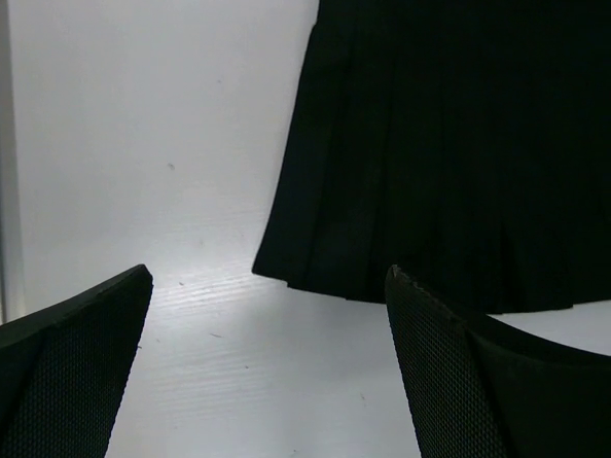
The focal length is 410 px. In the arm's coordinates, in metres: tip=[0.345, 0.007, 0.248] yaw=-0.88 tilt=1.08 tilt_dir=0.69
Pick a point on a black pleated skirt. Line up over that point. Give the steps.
Black pleated skirt: at (447, 155)
Going straight down, the gripper lands at: (276, 292)
Error right in the image: about 0.162 m
Error up in the image: about 0.128 m
Image right, in the arm's axes = (cos(yaw), sin(yaw)) = (cos(-0.88), sin(-0.88)) = (0.637, -0.771)
Image up, in the arm's axes = (-sin(yaw), cos(yaw)) = (0.771, 0.637)
Move = error right * image right + error up * image up = 0.162 * (0.637, -0.771) + 0.128 * (0.771, 0.637) = (0.202, -0.043) m
New position = tip + move = (0.345, 0.007) + (0.202, -0.043) = (0.547, -0.036) m
Length of the move = sqrt(0.202^2 + (-0.043)^2) = 0.207 m
Lined up to begin with (within 0.02 m)? 0.207 >= 0.02, so no
